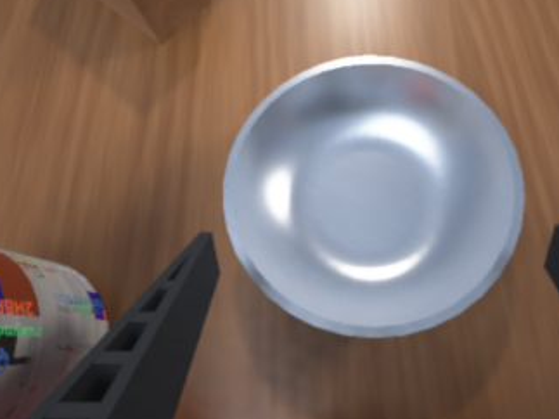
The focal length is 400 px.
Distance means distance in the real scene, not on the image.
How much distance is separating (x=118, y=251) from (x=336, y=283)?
0.09m

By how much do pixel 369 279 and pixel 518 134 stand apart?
0.09 meters

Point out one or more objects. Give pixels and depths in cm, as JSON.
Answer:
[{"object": "bowl", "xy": [372, 196], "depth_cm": 15.2}]

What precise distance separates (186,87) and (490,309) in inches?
6.16

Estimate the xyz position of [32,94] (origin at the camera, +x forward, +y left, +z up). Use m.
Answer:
(0.203, 0.113, 0.054)

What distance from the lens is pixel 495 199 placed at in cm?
12.8

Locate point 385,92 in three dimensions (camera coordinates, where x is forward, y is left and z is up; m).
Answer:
(0.152, -0.042, 0.046)

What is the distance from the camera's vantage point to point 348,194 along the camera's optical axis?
0.505 feet

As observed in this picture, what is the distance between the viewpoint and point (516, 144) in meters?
0.15

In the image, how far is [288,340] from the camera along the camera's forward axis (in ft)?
0.48

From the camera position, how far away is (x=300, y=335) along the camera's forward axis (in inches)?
5.76

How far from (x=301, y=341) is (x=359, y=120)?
87 mm

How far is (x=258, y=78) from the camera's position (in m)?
0.18

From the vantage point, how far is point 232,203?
13.9 cm

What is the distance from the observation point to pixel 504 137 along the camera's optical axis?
127 mm
